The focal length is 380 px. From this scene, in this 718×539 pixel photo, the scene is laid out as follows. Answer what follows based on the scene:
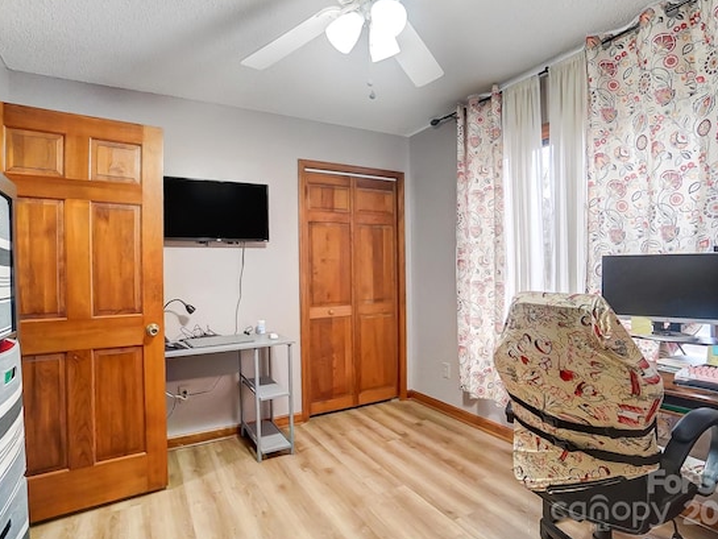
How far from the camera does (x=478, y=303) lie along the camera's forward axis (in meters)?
2.97

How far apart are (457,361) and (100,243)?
2.80 metres

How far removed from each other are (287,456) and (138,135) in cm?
231

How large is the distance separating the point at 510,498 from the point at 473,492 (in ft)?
0.65

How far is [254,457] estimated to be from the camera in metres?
2.70

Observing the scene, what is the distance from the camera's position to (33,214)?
201cm

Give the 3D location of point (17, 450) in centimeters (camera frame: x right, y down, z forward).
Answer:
(-95, 50, 108)

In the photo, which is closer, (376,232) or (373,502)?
(373,502)

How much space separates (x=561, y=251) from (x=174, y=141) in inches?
112

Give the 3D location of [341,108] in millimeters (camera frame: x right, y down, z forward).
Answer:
(-142, -1332, 3154)

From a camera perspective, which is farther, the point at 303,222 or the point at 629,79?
the point at 303,222

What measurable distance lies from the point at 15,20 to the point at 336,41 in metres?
1.70

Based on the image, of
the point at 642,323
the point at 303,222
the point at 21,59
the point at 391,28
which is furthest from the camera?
the point at 303,222

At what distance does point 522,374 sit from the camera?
138 cm

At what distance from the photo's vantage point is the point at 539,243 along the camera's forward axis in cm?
258

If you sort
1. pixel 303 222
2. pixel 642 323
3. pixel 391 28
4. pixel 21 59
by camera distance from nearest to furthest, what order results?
pixel 391 28, pixel 642 323, pixel 21 59, pixel 303 222

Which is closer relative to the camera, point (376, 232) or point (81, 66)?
point (81, 66)

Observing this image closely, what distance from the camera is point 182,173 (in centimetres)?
290

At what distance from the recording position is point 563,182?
2.40 metres

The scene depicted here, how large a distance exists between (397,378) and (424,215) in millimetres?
1663

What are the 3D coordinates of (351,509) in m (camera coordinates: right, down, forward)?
(-0.04, 1.31, 2.10)

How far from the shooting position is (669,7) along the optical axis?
1.86 meters

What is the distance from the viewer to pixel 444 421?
329 cm
